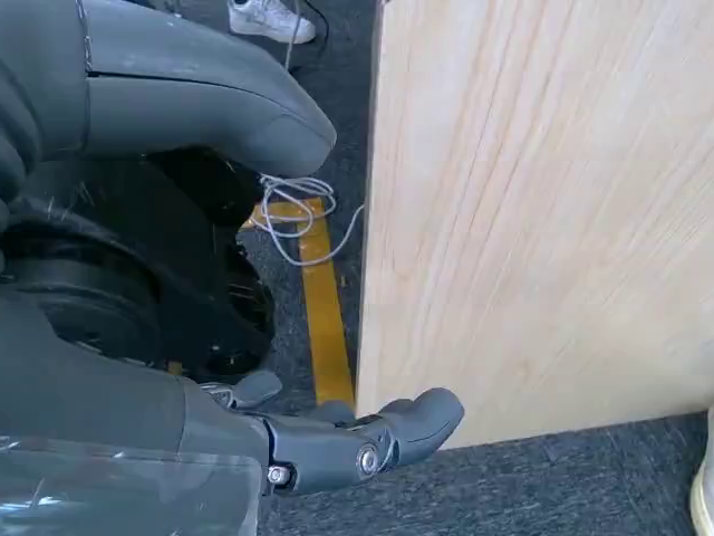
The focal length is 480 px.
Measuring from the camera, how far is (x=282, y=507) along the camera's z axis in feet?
2.00

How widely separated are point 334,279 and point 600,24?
2.131ft

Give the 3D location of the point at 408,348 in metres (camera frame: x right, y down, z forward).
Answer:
(0.043, 0.069, 0.412)

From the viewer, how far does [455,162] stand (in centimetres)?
25.2

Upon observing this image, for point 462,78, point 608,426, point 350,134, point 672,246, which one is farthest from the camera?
point 350,134

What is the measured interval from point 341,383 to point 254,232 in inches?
12.54

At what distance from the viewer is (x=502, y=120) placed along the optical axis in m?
0.24

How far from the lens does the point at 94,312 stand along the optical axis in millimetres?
234

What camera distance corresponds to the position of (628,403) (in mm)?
656

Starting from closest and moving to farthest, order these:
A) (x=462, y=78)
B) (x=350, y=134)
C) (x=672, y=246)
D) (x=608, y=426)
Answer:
1. (x=462, y=78)
2. (x=672, y=246)
3. (x=608, y=426)
4. (x=350, y=134)

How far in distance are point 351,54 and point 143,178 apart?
104.1 cm

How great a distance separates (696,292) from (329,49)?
1050mm

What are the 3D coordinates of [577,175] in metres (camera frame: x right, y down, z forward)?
(0.126, -0.053, 0.282)

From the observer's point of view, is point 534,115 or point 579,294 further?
point 579,294

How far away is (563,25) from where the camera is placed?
204 millimetres

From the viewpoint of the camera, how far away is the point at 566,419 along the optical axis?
26.10 inches

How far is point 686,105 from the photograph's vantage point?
0.26m

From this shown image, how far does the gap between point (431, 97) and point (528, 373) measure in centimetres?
37.5

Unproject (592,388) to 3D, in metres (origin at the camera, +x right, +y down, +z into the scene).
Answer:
(0.279, 0.143, 0.583)

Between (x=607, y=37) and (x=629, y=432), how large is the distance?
685 millimetres

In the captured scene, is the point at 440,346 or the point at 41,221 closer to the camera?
the point at 41,221

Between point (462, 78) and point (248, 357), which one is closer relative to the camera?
point (462, 78)

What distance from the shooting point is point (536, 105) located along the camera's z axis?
23.5 centimetres
